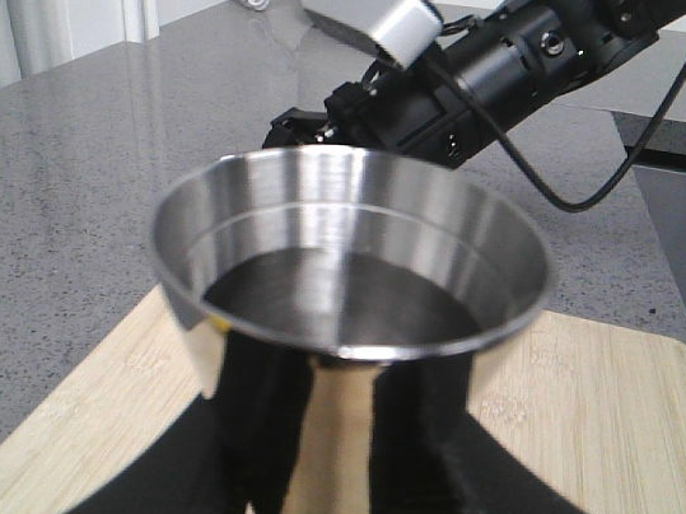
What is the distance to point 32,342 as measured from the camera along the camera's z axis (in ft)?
1.06

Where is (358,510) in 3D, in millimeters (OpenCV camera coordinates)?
(2, 31, 81)

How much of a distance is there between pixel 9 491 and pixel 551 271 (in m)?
0.23

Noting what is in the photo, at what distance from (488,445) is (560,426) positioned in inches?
8.47

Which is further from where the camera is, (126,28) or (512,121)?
(126,28)

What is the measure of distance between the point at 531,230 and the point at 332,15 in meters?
0.21

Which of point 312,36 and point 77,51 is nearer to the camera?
point 77,51

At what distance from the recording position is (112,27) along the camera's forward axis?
2.622 ft

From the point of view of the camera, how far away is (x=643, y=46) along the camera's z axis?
326 mm

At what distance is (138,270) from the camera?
1.263ft

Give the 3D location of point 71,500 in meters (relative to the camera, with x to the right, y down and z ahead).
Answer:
(-0.097, 0.086, 0.229)

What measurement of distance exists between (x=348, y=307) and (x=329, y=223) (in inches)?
0.52

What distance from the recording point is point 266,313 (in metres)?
0.09

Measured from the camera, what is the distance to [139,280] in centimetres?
37.6

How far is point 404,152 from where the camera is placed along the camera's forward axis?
30.3cm

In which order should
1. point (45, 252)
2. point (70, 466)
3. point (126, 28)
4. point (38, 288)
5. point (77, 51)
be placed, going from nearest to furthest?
point (70, 466), point (38, 288), point (45, 252), point (77, 51), point (126, 28)

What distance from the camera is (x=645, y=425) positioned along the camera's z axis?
0.29m

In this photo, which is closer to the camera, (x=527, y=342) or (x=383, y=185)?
(x=383, y=185)

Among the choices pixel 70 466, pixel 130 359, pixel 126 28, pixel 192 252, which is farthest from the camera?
pixel 126 28

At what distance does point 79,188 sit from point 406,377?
46.1cm

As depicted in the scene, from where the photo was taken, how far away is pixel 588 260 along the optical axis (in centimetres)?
44.2

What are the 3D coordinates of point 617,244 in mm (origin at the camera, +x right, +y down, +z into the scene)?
(199, -9, 464)

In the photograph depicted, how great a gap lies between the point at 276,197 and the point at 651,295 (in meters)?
0.38
